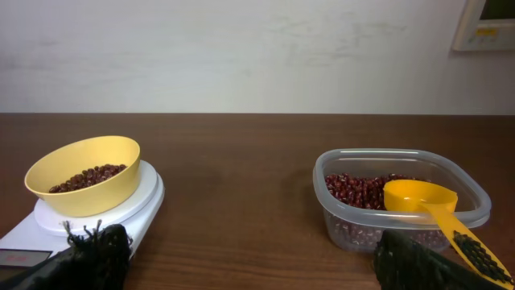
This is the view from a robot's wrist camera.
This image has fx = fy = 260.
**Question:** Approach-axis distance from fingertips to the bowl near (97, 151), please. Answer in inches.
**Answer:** About 9.7 in.

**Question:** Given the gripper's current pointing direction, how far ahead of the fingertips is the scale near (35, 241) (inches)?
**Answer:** I'd say 5.6 in.

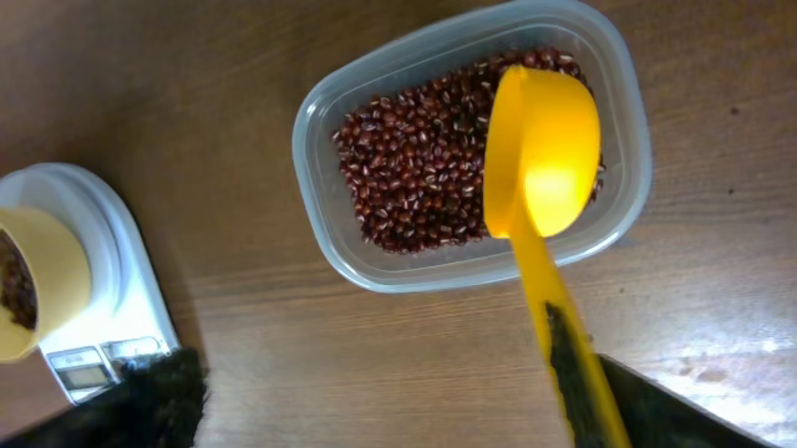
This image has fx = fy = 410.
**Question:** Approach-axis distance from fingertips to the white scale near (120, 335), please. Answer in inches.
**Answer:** About 7.9 in.

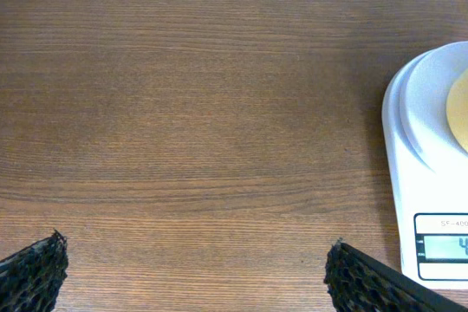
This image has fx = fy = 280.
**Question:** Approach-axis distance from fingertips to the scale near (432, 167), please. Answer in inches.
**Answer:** About 5.6 in.

